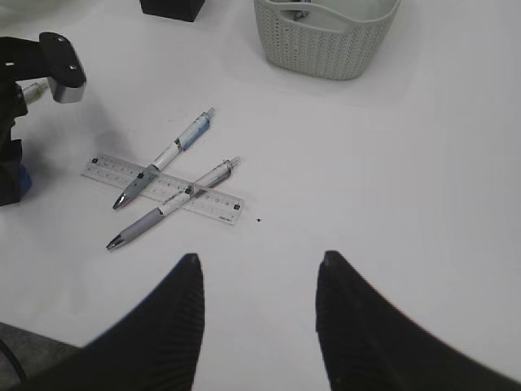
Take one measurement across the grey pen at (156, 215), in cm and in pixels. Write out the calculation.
Real size ≈ 15.0 cm
Opposite edges: (106, 248), (240, 160)
Apparent size = √((240 − 106)² + (248 − 160)²) = 160 px
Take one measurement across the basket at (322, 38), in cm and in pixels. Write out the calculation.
Real size ≈ 13.3 cm
Opposite edges: (260, 39), (383, 39)
Apparent size = 383 − 260 = 123 px
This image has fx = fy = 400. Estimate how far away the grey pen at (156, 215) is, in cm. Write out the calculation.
Distance from the camera = focal length × real size ÷ apparent size = 400 × 15.0 ÷ 160 = 37.5 cm
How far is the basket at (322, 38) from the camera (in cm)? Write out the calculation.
Distance from the camera = focal length × real size ÷ apparent size = 400 × 13.3 ÷ 123 = 43.3 cm
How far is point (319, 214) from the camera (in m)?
0.380
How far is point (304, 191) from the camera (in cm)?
39.3
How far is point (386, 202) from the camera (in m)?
0.387
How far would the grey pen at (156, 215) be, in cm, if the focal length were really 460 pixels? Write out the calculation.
Distance from the camera = focal length × real size ÷ apparent size = 460 × 15.0 ÷ 160 = 43.1 cm
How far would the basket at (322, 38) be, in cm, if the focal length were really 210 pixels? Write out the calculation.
Distance from the camera = focal length × real size ÷ apparent size = 210 × 13.3 ÷ 123 = 22.7 cm
